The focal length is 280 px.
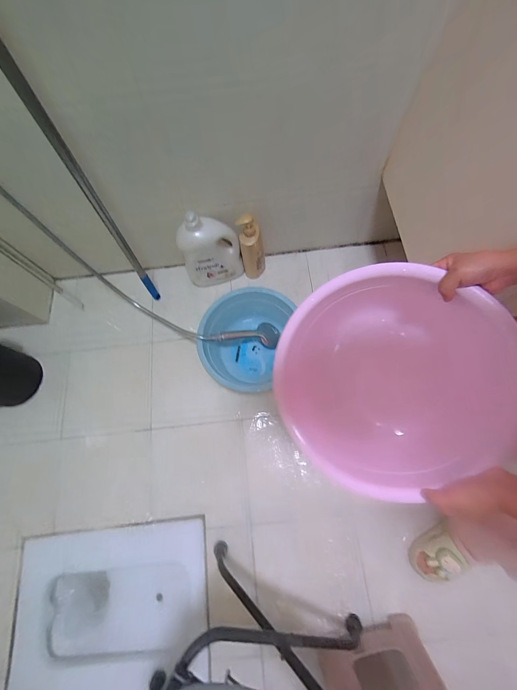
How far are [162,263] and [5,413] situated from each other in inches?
29.68

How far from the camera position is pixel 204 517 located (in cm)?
85.7

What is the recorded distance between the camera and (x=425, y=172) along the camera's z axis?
0.53 metres

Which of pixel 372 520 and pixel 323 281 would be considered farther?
pixel 323 281

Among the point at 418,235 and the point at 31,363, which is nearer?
the point at 418,235

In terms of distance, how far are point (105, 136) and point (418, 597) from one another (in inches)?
56.07

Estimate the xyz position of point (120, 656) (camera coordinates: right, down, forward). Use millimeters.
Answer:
(-394, 888, 805)

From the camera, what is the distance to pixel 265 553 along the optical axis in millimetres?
820

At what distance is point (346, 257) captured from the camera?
1.16 metres

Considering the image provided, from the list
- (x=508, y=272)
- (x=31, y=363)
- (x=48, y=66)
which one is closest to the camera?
(x=508, y=272)

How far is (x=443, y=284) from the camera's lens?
0.43 meters

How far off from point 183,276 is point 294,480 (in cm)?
86.1

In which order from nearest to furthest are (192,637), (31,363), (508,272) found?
(508,272) → (192,637) → (31,363)

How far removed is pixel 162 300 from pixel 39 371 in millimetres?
503

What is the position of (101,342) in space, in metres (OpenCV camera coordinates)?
(-0.578, -0.009, 1.038)

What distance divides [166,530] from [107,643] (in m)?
0.33

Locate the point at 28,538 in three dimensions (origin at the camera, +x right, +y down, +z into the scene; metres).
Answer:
(-0.715, 0.601, 0.877)

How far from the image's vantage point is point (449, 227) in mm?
588

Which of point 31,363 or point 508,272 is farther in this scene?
point 31,363

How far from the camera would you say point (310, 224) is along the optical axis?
102.9 cm

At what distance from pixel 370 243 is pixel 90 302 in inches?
44.04

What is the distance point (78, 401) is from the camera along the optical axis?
981 millimetres

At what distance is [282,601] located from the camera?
0.77 meters
